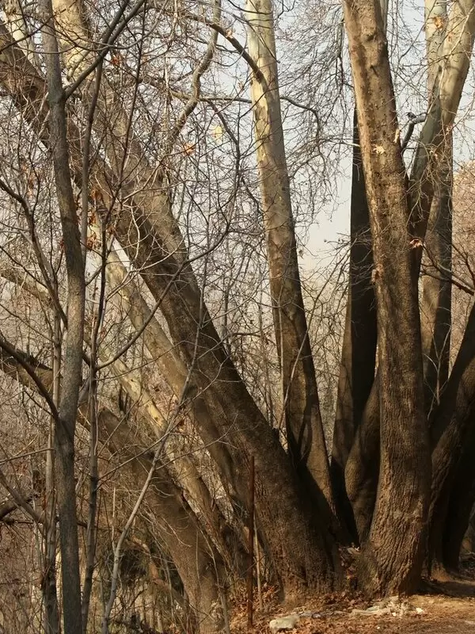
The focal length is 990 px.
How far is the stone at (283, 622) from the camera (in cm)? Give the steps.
Edge pixels: (268, 627), (299, 619)
Physical span ≈ 25.1 cm
Span in the image = √((299 - 268)² + (627 - 619)²) = 32 px
Distance = focal length · physical span / span in the image = 990 · 25.1 / 32 = 776.5 cm
